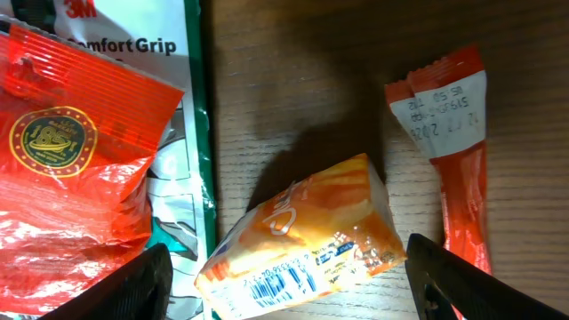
(1) What is the depth value of the surface at (63, 64)? I need it in inches.
Solution: The surface at (63, 64) sits about 4.1 inches away.
(2) What is the depth value of the surface at (536, 67)? I need it in inches.
Solution: The surface at (536, 67) sits about 4.1 inches away.
(3) What is the depth value of the surface at (373, 55)? I need it in inches.
Solution: The surface at (373, 55) sits about 4.5 inches away.
(4) What is the depth value of the surface at (164, 108)? I need it in inches.
Solution: The surface at (164, 108) sits about 4.2 inches away.
(5) What is the depth value of the surface at (311, 70)? I need it in inches.
Solution: The surface at (311, 70) sits about 4.8 inches away.
(6) What is the depth value of the surface at (395, 108)? I need it in inches.
Solution: The surface at (395, 108) sits about 4.4 inches away.
